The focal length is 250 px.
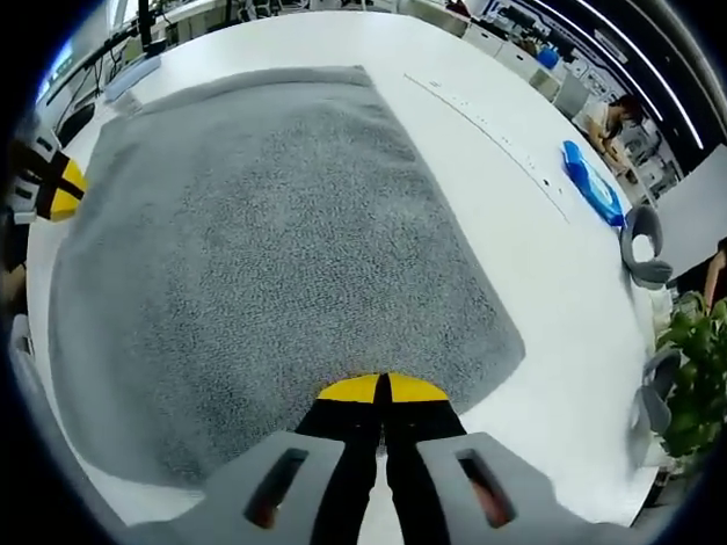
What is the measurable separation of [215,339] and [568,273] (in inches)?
11.82

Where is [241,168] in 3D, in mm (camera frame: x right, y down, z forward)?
(-85, -71, 144)

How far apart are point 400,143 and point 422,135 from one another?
0.04m

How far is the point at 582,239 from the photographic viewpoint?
0.22 m

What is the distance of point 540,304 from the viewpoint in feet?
0.54

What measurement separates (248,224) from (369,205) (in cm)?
7.5

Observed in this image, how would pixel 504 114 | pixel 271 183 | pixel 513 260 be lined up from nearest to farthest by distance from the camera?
pixel 271 183 < pixel 513 260 < pixel 504 114

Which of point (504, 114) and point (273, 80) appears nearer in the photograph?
point (273, 80)

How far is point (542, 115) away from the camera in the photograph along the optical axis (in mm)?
362

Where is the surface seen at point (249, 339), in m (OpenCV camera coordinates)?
(-0.057, 0.033, 0.110)

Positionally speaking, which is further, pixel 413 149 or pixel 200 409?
pixel 413 149

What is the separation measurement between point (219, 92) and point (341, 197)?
0.634 ft

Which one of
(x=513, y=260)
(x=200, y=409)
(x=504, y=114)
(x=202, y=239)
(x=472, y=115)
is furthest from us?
(x=504, y=114)

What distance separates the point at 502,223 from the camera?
18.3 centimetres

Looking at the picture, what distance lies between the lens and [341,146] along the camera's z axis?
0.545ft

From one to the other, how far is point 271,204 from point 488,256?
0.508 ft

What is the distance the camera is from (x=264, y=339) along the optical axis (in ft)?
0.37

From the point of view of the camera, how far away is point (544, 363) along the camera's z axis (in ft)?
0.48

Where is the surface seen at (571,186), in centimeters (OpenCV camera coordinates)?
(32.2, -13.3, 26.2)

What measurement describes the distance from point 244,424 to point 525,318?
19.7 cm

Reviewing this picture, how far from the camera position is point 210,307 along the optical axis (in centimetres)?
11.1

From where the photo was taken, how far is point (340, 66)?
212mm

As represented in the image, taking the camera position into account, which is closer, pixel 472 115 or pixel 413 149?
pixel 413 149
